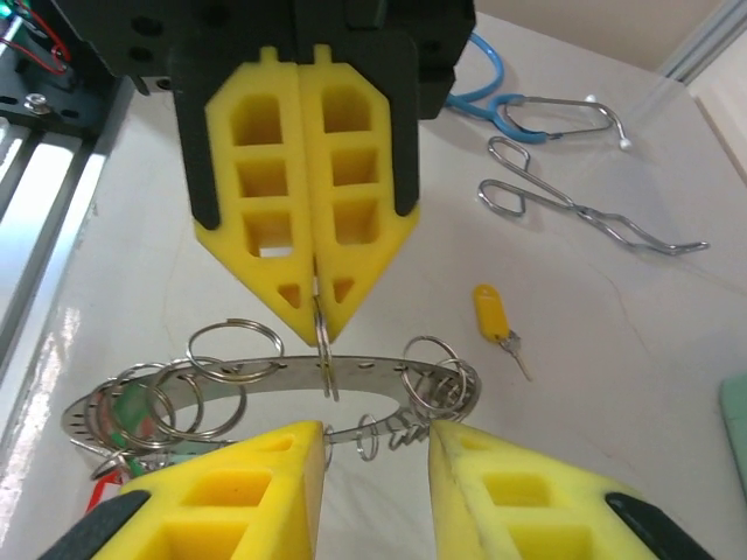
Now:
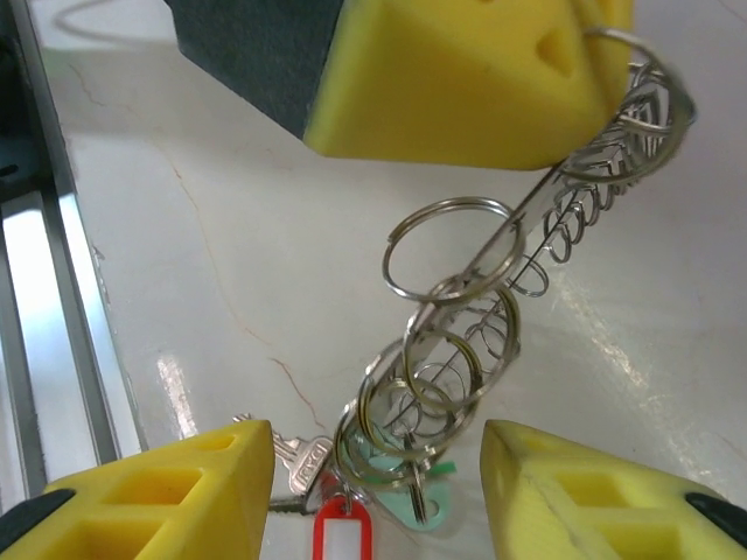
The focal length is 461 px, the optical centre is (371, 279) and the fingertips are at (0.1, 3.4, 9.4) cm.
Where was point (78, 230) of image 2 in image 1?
[92, 184]
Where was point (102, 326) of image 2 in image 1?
[61, 262]
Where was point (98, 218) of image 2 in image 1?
[111, 184]
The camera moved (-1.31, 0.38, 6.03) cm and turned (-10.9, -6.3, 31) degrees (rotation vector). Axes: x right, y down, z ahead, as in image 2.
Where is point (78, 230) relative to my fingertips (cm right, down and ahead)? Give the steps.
In image 1: (92, 184)
Lens distortion: small
Without the rotation = (92, 184) rotated by (10.9, 6.3, -31) degrees = (118, 244)
Shift in x = 118 − 78 = 40 px
Pixels from centre = 118 − 371 = -253 px
Depth = (focal length × move right − pixels from centre × move ahead) ÷ shift = (461 × (-1.31) − (-253) × 6.03) ÷ 40 = (-603.91 − (-1525.59)) ÷ 40 = 921.68 ÷ 40 = 23.0 cm
Right of the camera ≈ -14.8 cm
Down from the camera ≈ -2.5 cm
From the fingertips = (right, down, depth) − fingertips = (-14.8, -2.5, 23.0) − (0.1, 3.4, 9.4) = (-14.9, -5.9, 13.6) cm
Would closing now pinch that exact spot? no
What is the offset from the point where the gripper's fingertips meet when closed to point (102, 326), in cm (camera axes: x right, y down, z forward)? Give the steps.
In image 1: (61, 262)
Lens distortion: small
Without the rotation = (61, 262) rotated by (10.9, 6.3, -31) degrees = (140, 321)
Shift in x = 140 − 102 = 38 px
Pixels from centre = 140 − 371 = -231 px
Depth = (focal length × move right − pixels from centre × move ahead) ÷ shift = (461 × (-1.31) − (-231) × 6.03) ÷ 38 = (-603.91 − (-1392.93)) ÷ 38 = 789.02 ÷ 38 = 20.8 cm
Right of the camera = (x − centre x) × depth ÷ focal length = (102 − 371) × 20.8 ÷ 461 = -12.1 cm
Down from the camera = (y − centre y) × depth ÷ focal length = (326 − 279) × 20.8 ÷ 461 = 2.1 cm
From the fingertips = (right, down, depth) − fingertips = (-12.1, 2.1, 20.8) − (0.1, 3.4, 9.4) = (-12.2, -1.3, 11.4) cm
Would closing now pinch that exact spot? no
